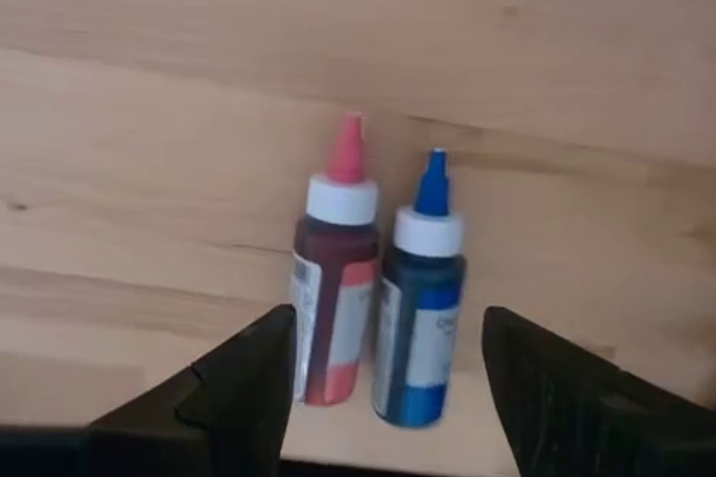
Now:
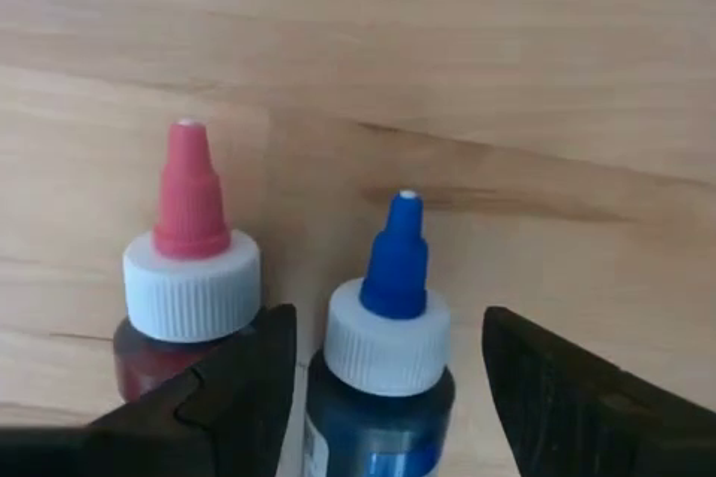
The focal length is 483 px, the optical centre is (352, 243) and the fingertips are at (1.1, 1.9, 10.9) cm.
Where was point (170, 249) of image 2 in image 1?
[338, 177]
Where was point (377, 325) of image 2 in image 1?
[422, 220]
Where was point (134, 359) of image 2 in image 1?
[309, 233]
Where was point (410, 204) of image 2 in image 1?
[440, 157]
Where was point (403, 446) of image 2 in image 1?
[440, 286]
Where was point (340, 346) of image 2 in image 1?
[402, 232]
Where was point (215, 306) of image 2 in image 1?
[356, 208]
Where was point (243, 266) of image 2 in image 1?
[370, 190]
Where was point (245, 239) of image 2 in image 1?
[369, 178]
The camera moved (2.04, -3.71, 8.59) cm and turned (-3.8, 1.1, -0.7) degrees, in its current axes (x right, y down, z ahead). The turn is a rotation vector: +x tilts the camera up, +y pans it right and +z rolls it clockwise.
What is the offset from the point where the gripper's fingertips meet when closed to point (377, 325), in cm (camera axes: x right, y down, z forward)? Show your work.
In image 1: (422, 220)
Lens distortion: small
With the camera's turn undone = (422, 220) rotated by (3.8, -1.1, 0.7) degrees = (413, 189)
Disparity in y = 189 - 325 = -136 px
Pixels from centre = 189 - 243 = -54 px
Depth = (focal length * move down - pixels from centre * move ahead) / disparity = (483 * (-3.71) - (-54) * 8.59) / (-136) = (-1791.93 - (-463.86)) / (-136) = -1328.07 / (-136) = 9.8 cm
Right of the camera = (x - centre x) * depth / focal length = (377 - 352) * 9.8 / 483 = 0.5 cm
Down from the camera = (y - centre y) * depth / focal length = (325 - 243) * 9.8 / 483 = 1.7 cm
From the fingertips = (right, down, depth) - fingertips = (0.5, 1.7, 9.8) - (1.1, 1.9, 10.9) = (-0.6, -0.2, -1.1) cm
Between the fingers? yes
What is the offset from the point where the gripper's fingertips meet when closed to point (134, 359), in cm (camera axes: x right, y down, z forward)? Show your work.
In image 1: (309, 233)
Lens distortion: small
With the camera's turn undone = (309, 233) rotated by (3.8, -1.1, 0.7) degrees = (300, 200)
Disparity in x = 300 - 134 = 166 px
Pixels from centre = 300 - 352 = -52 px
Depth = (focal length * move right - pixels from centre * move ahead) / disparity = (483 * 2.04 - (-52) * 8.59) / 166 = (985.32 - (-446.68)) / 166 = 1432 / 166 = 8.6 cm
Right of the camera = (x - centre x) * depth / focal length = (134 - 352) * 8.6 / 483 = -3.9 cm
Down from the camera = (y - centre y) * depth / focal length = (359 - 243) * 8.6 / 483 = 2.1 cm
From the fingertips = (right, down, depth) - fingertips = (-3.9, 2.1, 8.6) - (1.1, 1.9, 10.9) = (-5.0, 0.2, -2.3) cm
Between the fingers? maybe
